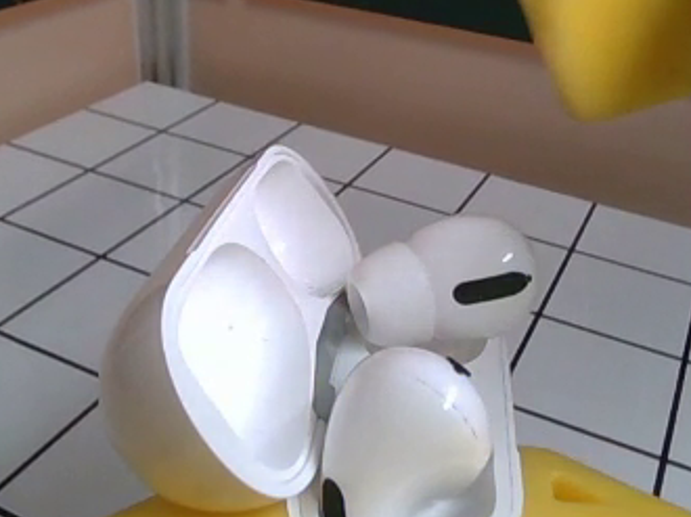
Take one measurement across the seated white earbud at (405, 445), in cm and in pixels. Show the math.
Actual span: about 1.6 cm
Edges: (323, 445), (491, 445)
Span in pixels = 491 - 323 = 168 px
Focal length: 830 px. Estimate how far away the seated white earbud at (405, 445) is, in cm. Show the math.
Distance from the camera = focal length * actual span / span in pixels = 830 * 1.6 / 168 = 7.9 cm
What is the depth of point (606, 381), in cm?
52.0
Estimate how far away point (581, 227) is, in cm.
69.4
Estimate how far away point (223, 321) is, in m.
0.081
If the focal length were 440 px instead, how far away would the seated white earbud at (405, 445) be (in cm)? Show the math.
Distance from the camera = focal length * actual span / span in pixels = 440 * 1.6 / 168 = 4.2 cm
